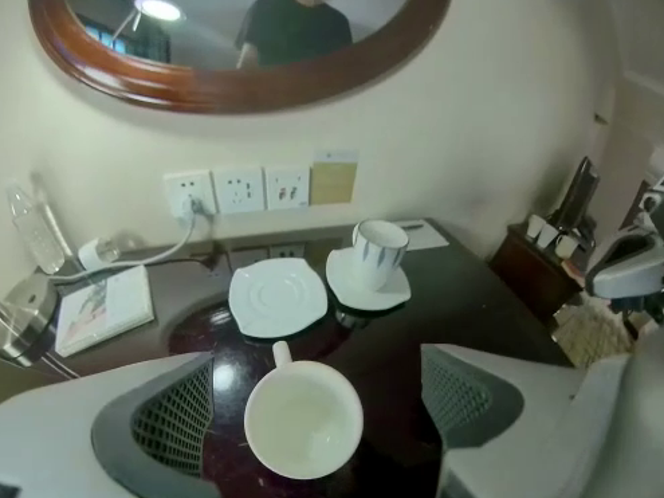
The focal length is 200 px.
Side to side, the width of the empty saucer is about 5.7 inches.
